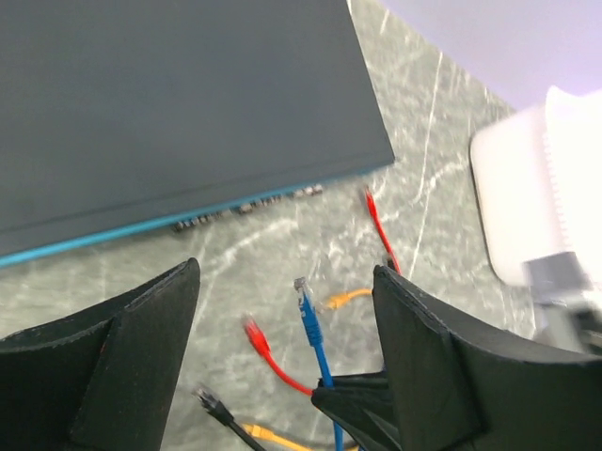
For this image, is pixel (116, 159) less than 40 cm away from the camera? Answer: Yes
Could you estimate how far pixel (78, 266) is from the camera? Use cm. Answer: 28.5
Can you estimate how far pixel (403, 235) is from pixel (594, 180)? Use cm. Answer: 48.3
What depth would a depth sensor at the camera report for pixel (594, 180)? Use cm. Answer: 71.6
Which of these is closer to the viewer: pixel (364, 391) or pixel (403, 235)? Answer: pixel (364, 391)
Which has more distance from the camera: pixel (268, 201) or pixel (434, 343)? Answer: pixel (268, 201)
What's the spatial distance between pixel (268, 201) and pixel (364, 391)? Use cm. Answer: 21.6
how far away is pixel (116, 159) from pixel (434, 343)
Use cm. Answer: 26.5
